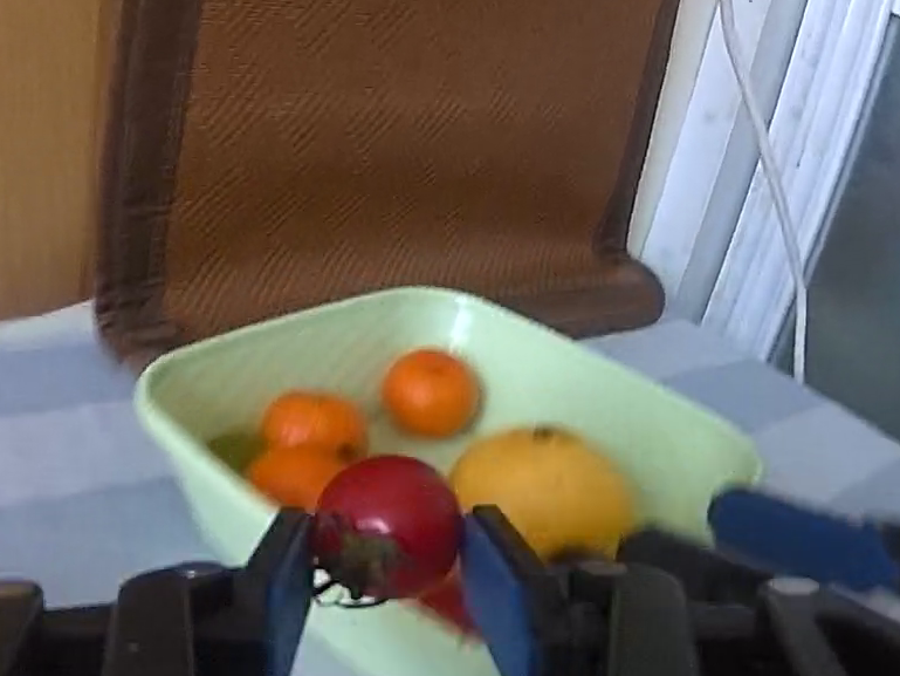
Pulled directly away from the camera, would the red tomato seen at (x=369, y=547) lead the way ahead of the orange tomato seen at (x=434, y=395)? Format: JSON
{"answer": "no"}
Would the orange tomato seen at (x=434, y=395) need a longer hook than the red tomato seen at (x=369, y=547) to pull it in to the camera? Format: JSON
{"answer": "yes"}
